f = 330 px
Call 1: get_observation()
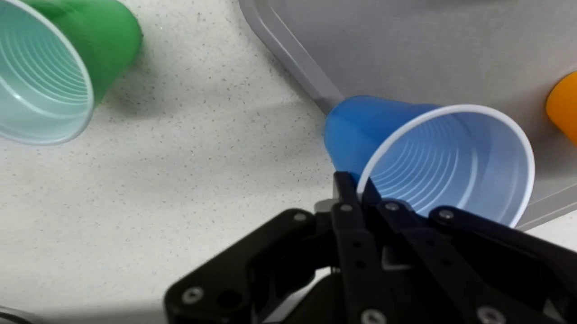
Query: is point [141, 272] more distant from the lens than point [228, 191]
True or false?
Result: true
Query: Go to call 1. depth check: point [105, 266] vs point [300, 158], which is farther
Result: Point [105, 266] is farther.
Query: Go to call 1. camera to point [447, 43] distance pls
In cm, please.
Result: About 28.2 cm from the camera.
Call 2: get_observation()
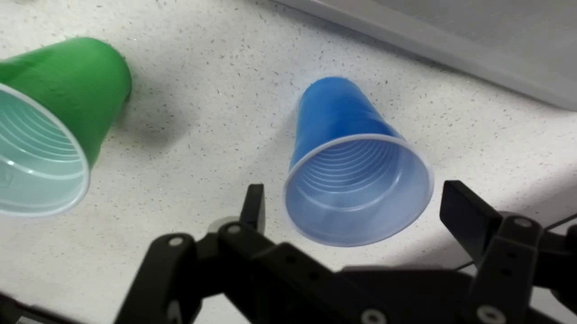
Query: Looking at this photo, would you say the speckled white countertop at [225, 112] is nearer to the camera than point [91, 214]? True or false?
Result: true
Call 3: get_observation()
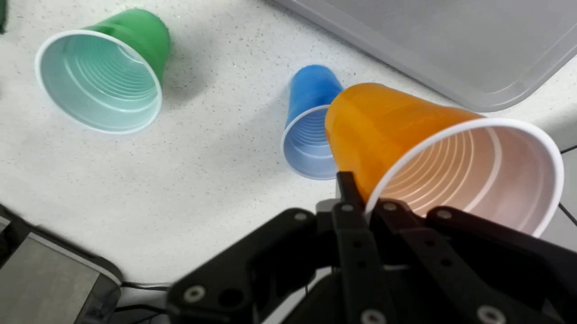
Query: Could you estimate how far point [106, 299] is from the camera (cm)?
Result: I'd say 58.0 cm.
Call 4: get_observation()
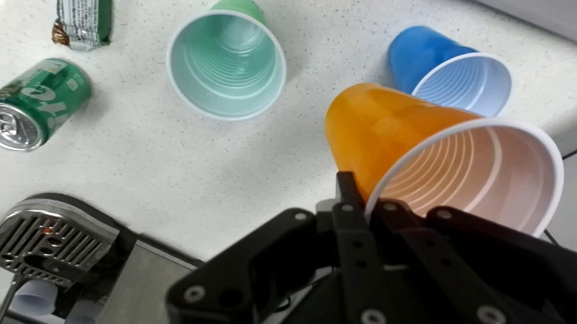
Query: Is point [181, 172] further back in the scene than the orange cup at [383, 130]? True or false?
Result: true
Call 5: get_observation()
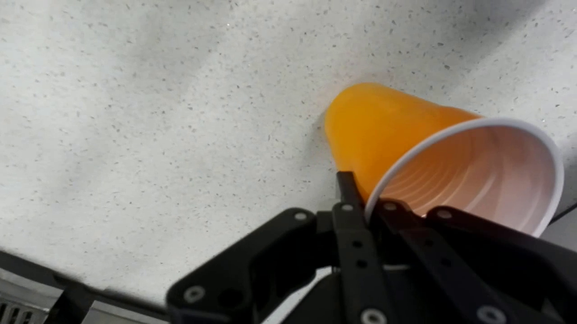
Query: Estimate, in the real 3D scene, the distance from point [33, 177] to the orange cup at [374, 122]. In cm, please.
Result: Around 29.0 cm.
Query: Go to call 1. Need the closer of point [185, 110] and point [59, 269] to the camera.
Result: Looks like point [185, 110].
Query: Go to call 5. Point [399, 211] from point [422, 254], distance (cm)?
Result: My estimate is 3.5 cm.
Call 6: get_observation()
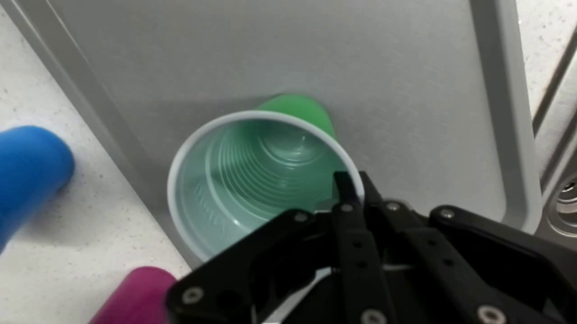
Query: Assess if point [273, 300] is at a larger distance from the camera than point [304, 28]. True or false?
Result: false
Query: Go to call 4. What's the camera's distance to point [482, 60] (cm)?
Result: That's 28.4 cm.
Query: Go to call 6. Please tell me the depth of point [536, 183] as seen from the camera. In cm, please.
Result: Estimated at 26.3 cm.
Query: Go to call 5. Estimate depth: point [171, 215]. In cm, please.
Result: 31.5 cm.
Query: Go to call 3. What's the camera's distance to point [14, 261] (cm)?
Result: It's 47.3 cm away.
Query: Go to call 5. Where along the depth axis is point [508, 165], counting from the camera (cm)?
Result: I'd say 16.3 cm.
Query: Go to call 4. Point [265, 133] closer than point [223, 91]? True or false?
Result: false
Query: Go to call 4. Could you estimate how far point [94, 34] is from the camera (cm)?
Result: Looks like 33.2 cm.
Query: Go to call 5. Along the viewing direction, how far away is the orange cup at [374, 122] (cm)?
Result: About 16.4 cm from the camera.
